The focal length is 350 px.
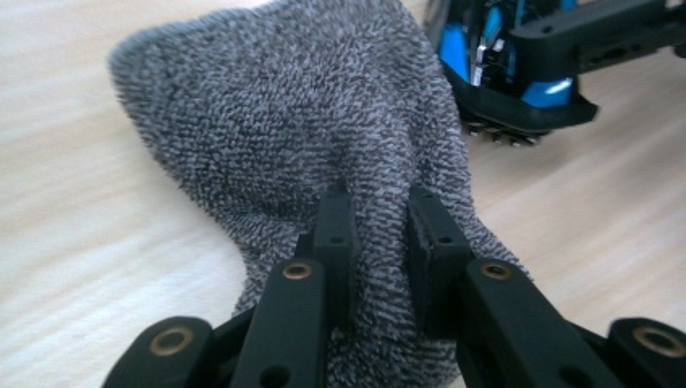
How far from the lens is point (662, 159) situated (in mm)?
163

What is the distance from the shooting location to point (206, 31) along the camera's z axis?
96mm

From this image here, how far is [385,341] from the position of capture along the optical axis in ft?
0.264

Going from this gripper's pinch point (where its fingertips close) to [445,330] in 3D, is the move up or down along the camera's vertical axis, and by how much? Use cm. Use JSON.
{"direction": "down", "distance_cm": 2.2}

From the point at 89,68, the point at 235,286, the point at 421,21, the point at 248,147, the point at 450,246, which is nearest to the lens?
the point at 450,246

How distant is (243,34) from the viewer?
97mm

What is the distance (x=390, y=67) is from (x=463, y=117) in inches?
1.87

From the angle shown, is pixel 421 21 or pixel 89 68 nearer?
pixel 89 68

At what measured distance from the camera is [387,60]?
4.08 inches

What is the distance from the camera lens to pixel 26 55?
0.141 m

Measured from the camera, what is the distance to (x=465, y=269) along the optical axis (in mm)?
70

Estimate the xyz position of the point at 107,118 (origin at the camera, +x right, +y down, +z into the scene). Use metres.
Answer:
(-0.092, -0.029, 0.136)

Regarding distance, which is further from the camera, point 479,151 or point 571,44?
point 479,151

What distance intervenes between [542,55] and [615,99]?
0.092 m

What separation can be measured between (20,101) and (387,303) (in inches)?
6.16

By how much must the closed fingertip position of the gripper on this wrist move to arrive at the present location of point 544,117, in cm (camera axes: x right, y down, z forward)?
(6.2, -3.5, 1.0)

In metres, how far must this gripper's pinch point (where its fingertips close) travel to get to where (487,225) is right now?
0.055

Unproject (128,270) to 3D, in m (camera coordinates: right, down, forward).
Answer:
(-0.073, 0.026, 0.118)

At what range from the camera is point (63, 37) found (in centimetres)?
14.6

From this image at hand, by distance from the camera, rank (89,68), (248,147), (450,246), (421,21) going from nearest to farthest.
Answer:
(450,246), (248,147), (89,68), (421,21)

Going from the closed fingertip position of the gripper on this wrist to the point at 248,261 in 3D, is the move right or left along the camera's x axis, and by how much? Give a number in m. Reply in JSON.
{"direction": "left", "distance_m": 0.038}

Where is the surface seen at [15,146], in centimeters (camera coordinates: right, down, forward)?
(-12.0, -1.8, 12.8)

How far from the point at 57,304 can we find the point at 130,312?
2.3 cm

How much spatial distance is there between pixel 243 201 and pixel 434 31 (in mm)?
101

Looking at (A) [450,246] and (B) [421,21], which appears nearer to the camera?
(A) [450,246]

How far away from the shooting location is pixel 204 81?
92 mm

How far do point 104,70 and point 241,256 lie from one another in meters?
0.098
